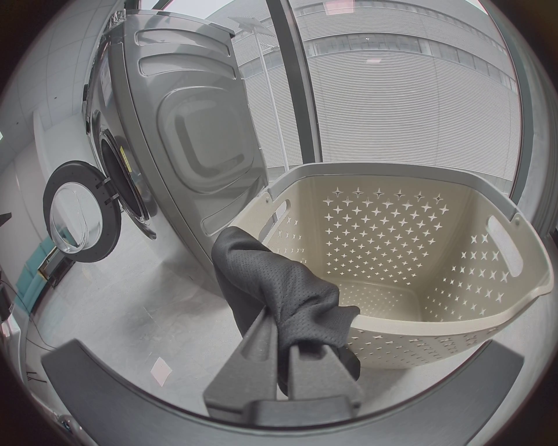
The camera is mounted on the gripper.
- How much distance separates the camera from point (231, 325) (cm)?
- 38.5 cm
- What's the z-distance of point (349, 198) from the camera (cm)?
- 28.5 cm
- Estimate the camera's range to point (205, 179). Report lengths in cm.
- 31.8 cm
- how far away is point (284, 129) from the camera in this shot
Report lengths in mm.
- 742 mm
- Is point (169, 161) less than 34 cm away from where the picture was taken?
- yes
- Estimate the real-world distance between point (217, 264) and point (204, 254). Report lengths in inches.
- 10.3 in
